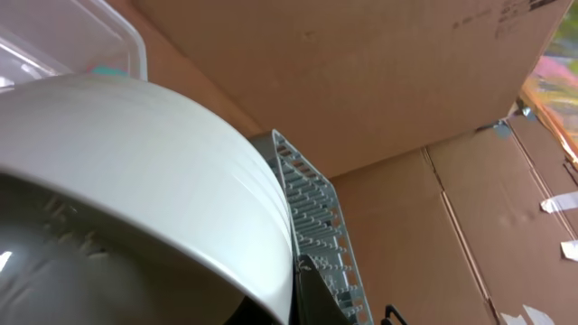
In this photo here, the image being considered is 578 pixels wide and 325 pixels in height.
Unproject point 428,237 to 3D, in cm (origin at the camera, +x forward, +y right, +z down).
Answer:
(108.0, 51.2, 27.6)

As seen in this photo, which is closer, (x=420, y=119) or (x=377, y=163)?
(x=420, y=119)

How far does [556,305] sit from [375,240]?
21.89 inches

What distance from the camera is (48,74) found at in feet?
0.942

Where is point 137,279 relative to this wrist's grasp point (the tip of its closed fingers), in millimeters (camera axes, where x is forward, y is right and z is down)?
(34, -67, 18)

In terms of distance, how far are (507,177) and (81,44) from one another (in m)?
1.229

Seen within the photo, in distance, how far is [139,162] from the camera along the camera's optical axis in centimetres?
6.8

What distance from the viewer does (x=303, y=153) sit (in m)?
1.014

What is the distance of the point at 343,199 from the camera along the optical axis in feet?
4.146

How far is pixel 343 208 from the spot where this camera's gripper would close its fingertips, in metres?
1.188

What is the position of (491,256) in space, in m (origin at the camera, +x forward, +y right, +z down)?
(0.977, 0.678, 0.314)

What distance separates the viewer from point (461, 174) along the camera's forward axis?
1091 millimetres

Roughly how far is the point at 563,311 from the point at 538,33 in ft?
2.600

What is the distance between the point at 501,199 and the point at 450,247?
0.244 m

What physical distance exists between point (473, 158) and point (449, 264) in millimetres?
401

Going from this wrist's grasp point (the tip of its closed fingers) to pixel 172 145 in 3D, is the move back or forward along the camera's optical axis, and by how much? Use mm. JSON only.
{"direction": "back", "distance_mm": 20}

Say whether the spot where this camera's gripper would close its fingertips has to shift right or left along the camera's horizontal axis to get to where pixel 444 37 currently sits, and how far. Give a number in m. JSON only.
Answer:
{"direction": "right", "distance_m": 0.345}

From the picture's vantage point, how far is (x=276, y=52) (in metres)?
0.608

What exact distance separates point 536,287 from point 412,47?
0.847 meters

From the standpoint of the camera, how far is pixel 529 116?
104.5 cm

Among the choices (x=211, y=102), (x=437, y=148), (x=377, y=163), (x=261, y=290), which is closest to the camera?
(x=261, y=290)

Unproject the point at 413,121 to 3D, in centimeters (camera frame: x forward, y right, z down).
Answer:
(95.4, 40.1, -13.7)

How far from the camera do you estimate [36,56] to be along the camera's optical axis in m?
0.280

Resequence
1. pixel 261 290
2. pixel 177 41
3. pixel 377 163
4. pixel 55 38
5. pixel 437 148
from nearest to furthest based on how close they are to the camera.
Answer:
pixel 261 290
pixel 55 38
pixel 177 41
pixel 437 148
pixel 377 163

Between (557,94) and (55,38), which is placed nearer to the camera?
(55,38)

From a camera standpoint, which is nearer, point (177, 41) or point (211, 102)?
point (177, 41)

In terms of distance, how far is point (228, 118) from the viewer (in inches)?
25.75
